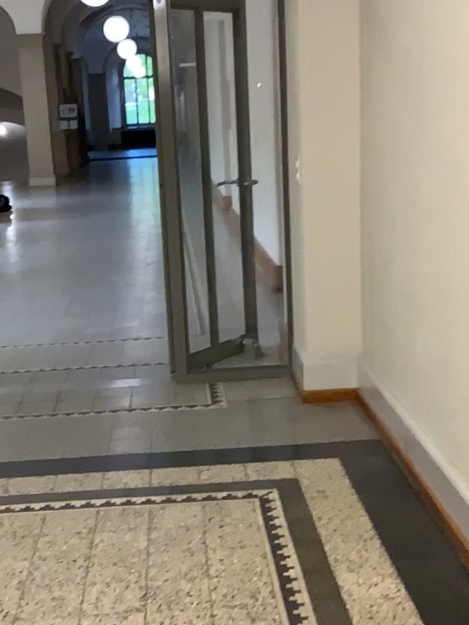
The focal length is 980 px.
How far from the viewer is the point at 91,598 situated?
3.07 meters

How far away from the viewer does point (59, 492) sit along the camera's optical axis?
156 inches

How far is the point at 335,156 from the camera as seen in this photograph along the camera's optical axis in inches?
191

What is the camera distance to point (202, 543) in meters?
3.45

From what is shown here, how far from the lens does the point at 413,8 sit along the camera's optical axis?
376cm

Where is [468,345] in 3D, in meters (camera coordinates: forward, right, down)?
(3.18, 0.75, 0.10)

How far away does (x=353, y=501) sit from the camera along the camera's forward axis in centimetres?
374

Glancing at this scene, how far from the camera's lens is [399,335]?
437 centimetres

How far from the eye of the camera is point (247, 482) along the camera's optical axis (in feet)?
13.1

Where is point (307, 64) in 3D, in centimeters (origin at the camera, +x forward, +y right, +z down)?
(478, 35, -120)

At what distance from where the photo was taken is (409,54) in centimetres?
387

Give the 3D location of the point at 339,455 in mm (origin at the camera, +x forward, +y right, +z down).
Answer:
(4251, 451, 613)

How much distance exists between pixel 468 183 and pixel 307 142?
1.87 metres
